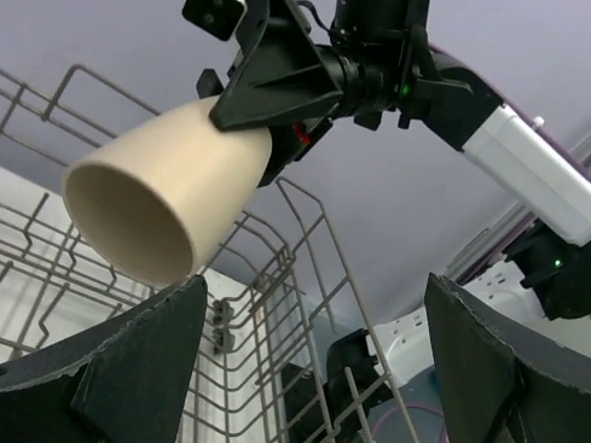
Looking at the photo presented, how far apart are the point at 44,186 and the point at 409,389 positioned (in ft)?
2.101

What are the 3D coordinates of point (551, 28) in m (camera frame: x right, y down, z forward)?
(0.375, -0.284, 0.658)

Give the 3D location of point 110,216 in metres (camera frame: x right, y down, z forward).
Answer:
(-0.100, -0.003, 0.265)

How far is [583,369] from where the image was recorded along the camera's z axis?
0.072 m

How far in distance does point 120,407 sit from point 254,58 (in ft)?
0.771

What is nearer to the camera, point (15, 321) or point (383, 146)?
point (15, 321)

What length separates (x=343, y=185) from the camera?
29.99 inches

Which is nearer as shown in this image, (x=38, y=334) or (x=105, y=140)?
(x=38, y=334)

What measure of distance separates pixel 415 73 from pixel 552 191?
0.174 m

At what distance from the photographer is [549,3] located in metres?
0.638

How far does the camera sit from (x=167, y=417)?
0.117 m

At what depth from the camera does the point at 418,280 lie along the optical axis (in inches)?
35.08

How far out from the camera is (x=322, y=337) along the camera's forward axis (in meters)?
0.819

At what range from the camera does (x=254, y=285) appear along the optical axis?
0.735 m

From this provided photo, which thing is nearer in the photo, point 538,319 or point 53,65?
point 538,319

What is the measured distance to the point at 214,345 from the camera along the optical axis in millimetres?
608

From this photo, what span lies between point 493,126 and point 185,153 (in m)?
0.272

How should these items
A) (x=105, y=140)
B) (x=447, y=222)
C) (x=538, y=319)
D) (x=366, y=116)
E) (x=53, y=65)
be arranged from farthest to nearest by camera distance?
(x=447, y=222)
(x=105, y=140)
(x=53, y=65)
(x=538, y=319)
(x=366, y=116)

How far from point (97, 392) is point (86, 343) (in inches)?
0.55

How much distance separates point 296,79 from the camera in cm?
29.2

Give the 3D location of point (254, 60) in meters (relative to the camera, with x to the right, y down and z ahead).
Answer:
(-0.024, -0.096, 0.285)

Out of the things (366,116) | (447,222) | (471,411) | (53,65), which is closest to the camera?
(471,411)

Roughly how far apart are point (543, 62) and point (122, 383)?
0.769 m
